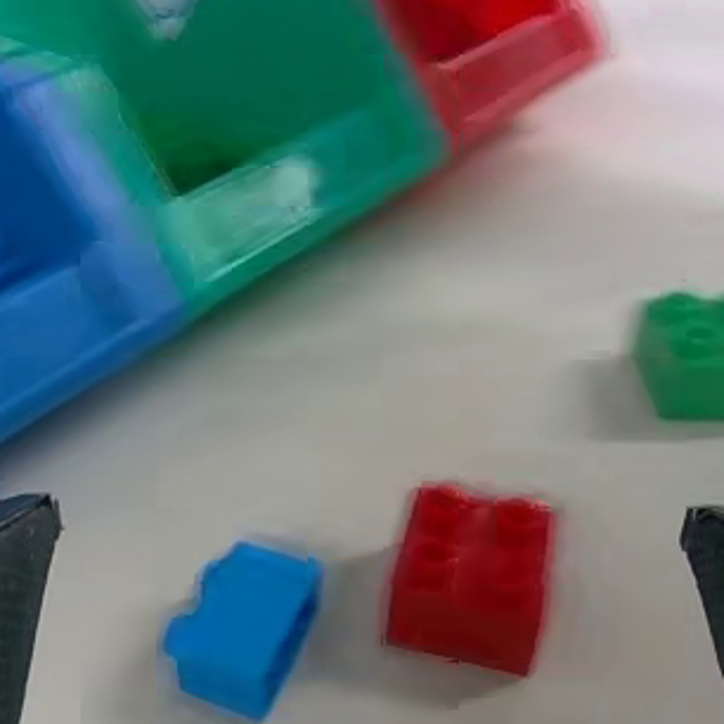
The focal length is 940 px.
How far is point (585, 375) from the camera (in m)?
0.267
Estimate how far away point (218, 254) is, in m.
0.251
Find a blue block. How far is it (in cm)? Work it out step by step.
Position in the image: (249, 625)
Endpoints: (202, 701), (278, 549)
Span in pixels = √((278 - 202)² + (701 - 549)²) = 170 px
Real span ≈ 3.5 cm
Depth = focal length × real span / span in pixels = 940 × 3.5 / 170 = 19.4 cm
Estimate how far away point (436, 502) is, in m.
0.201
